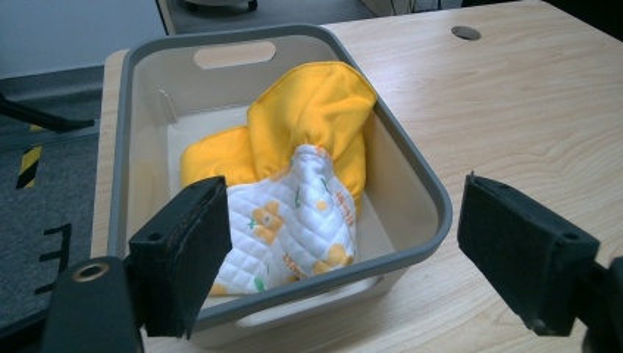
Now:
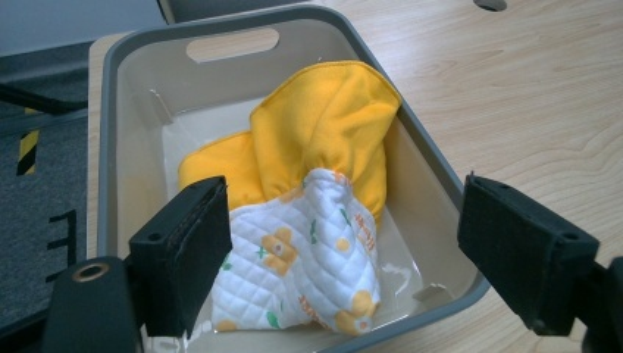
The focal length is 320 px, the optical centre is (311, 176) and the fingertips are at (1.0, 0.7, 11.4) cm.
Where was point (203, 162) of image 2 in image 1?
[203, 151]
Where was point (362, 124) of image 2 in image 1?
[341, 111]
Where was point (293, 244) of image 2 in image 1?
[280, 215]
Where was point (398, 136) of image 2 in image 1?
[376, 130]
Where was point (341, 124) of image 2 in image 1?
[323, 109]
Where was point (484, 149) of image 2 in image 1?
[457, 152]
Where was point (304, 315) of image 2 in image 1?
[287, 270]
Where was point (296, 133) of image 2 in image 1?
[285, 119]
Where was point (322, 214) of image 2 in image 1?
[305, 181]
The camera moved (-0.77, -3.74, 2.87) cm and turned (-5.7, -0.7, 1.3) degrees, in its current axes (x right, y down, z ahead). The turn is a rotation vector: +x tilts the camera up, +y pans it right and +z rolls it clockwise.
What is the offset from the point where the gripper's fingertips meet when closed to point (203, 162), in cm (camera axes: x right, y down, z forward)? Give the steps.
Same point in image 1: (203, 151)
Lens distortion: small
Corrected for the turn = (203, 151) rotated by (5.7, 0.7, -1.3) degrees = (205, 121)
Disparity in y = 121 − 162 = -41 px
Pixels from centre = 121 − 176 = -55 px
Depth = (focal length × move down − pixels from centre × move ahead) ÷ disparity = (320 × (-3.74) − (-55) × 2.87) ÷ (-41) = (-1196.8 − (-157.85)) ÷ (-41) = -1038.95 ÷ (-41) = 25.3 cm
Right of the camera = (x − centre x) × depth ÷ focal length = (203 − 311) × 25.3 ÷ 320 = -8.5 cm
Down from the camera = (y − centre y) × depth ÷ focal length = (162 − 176) × 25.3 ÷ 320 = -1.1 cm
Offset = (right, down, depth) − fingertips = (-8.5, -1.1, 25.3) − (1.0, 0.7, 11.4) = (-9.5, -1.8, 13.9) cm
Between the fingers? no
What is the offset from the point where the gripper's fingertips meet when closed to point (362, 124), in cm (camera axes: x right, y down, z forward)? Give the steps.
Same point in image 1: (341, 111)
Lens distortion: small
Corrected for the turn = (341, 111) rotated by (5.7, 0.7, -1.3) degrees = (344, 76)
Disparity in y = 76 − 124 = -48 px
Pixels from centre = 76 − 176 = -100 px
Depth = (focal length × move down − pixels from centre × move ahead) ÷ disparity = (320 × (-3.74) − (-100) × 2.87) ÷ (-48) = (-1196.8 − (-287)) ÷ (-48) = -909.8 ÷ (-48) = 19.0 cm
Right of the camera = (x − centre x) × depth ÷ focal length = (362 − 311) × 19.0 ÷ 320 = 3.0 cm
Down from the camera = (y − centre y) × depth ÷ focal length = (124 − 176) × 19.0 ÷ 320 = -3.1 cm
Offset = (right, down, depth) − fingertips = (3.0, -3.1, 19.0) − (1.0, 0.7, 11.4) = (2.0, -3.8, 7.6) cm
Between the fingers? no
